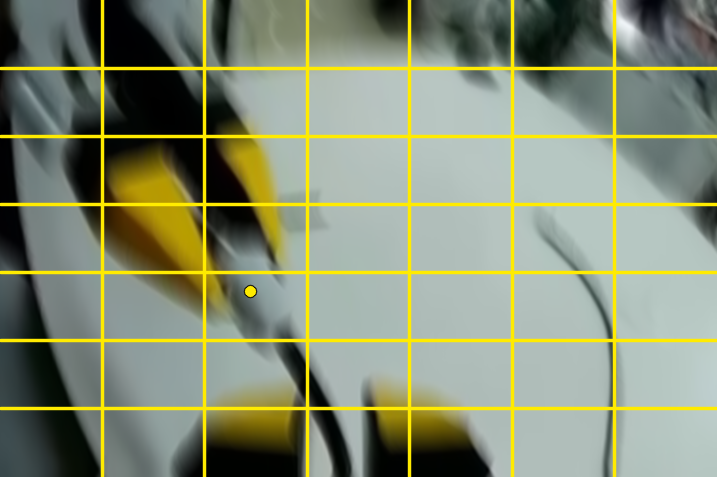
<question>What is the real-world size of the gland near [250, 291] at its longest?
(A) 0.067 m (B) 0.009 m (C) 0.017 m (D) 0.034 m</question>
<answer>D</answer>
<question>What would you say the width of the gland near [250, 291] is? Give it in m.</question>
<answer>0.017 m</answer>
